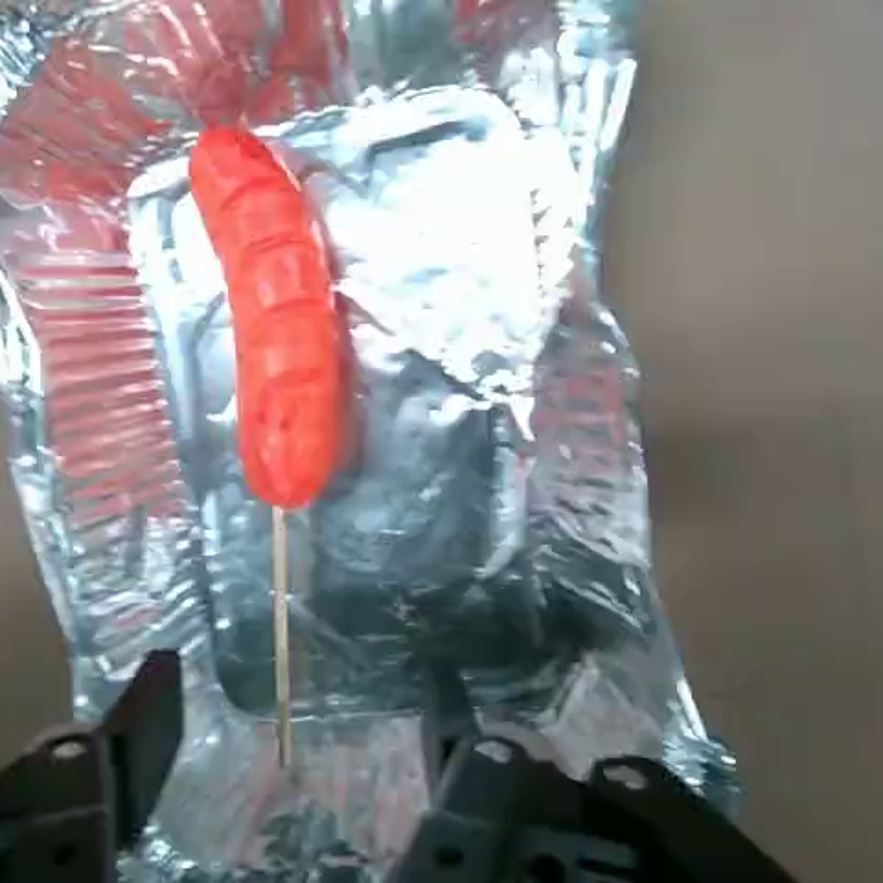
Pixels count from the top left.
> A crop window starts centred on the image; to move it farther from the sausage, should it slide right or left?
right
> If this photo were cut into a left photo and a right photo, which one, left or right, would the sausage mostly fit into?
left
